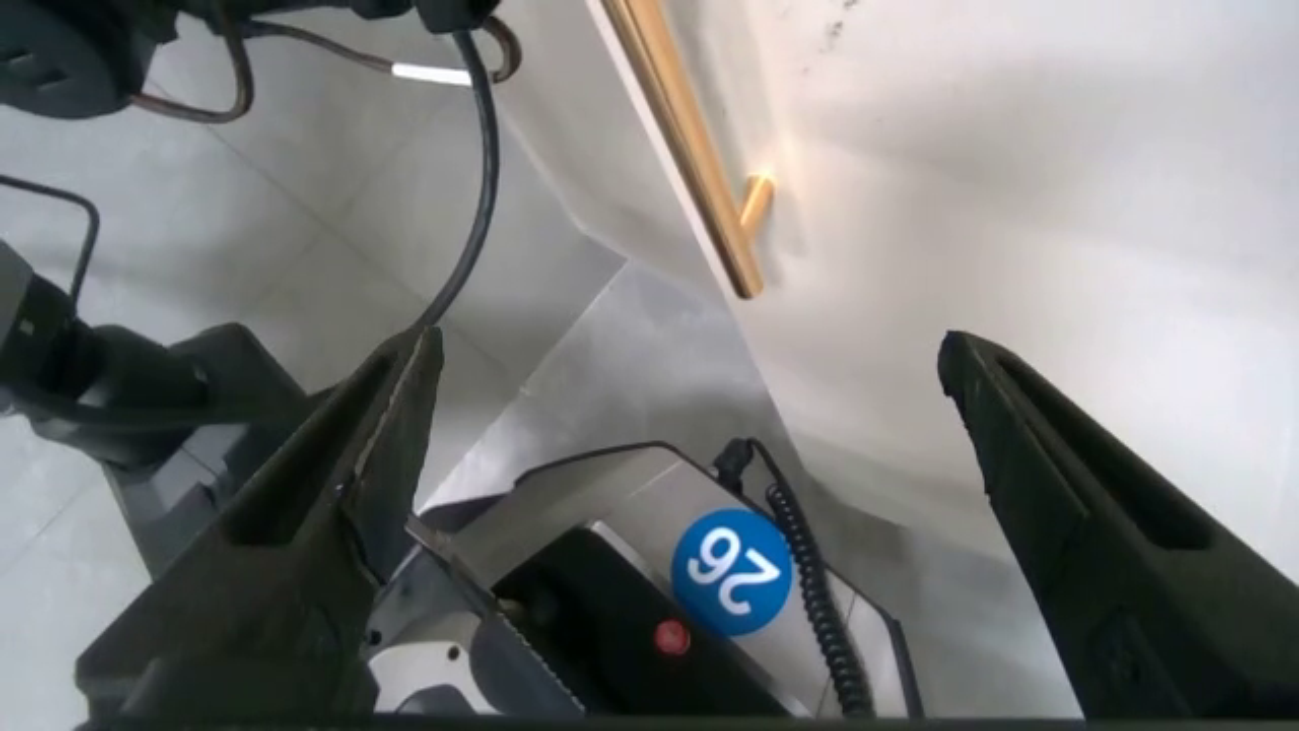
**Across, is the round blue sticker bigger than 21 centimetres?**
No

